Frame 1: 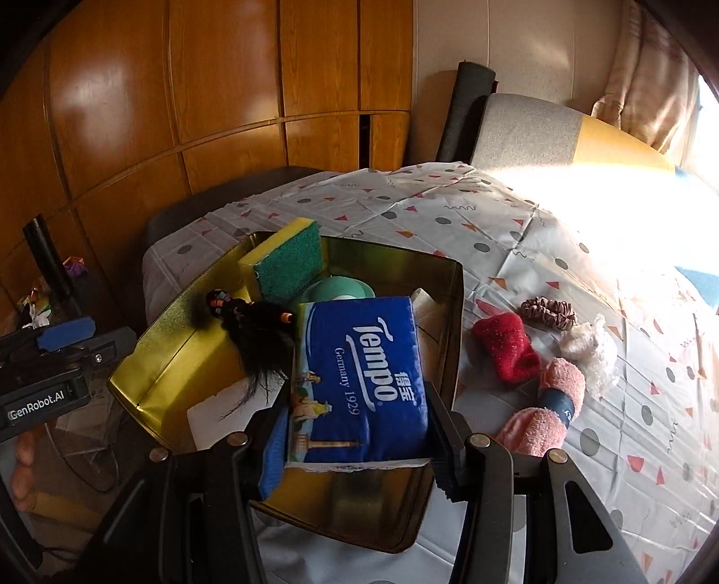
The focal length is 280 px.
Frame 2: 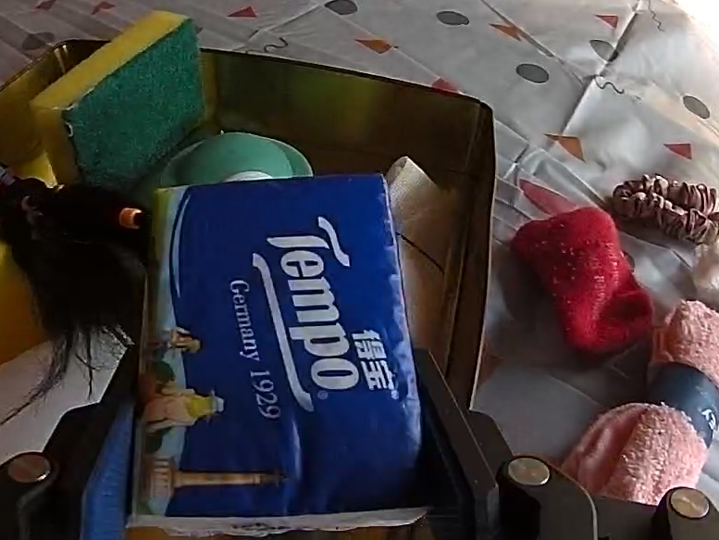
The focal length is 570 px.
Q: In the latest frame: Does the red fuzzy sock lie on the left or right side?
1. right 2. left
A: 1
